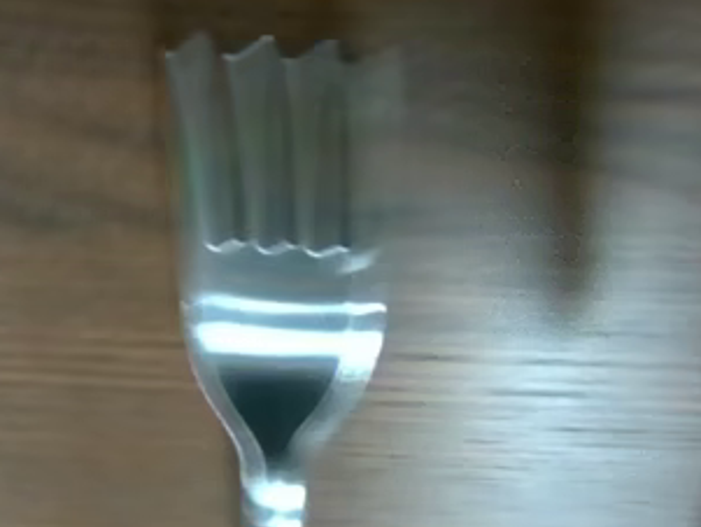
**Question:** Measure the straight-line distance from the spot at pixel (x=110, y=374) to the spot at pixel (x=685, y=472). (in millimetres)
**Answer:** 99

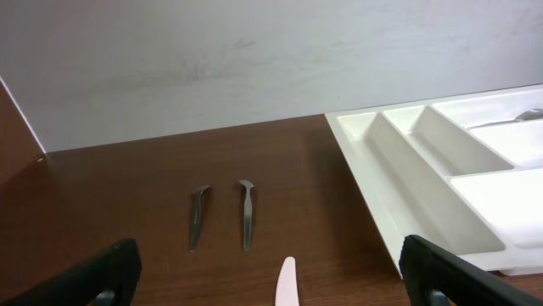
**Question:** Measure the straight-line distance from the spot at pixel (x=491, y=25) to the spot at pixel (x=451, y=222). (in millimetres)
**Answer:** 483

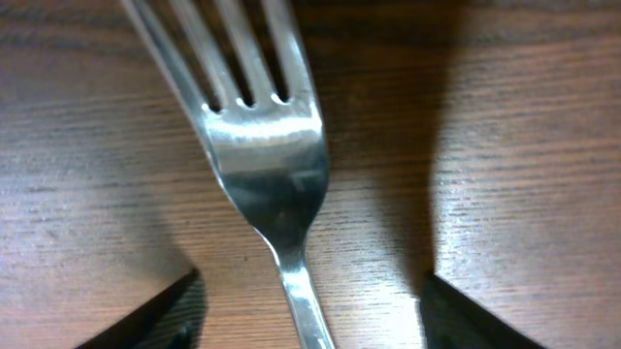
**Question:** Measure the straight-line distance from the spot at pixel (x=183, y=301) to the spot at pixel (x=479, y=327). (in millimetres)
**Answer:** 69

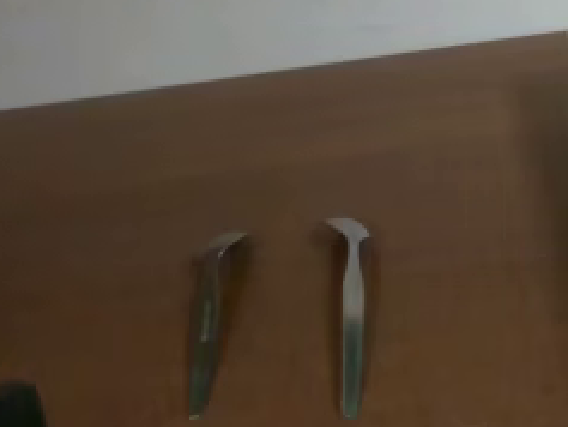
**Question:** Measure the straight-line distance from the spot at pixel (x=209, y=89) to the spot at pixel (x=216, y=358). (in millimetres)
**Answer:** 307

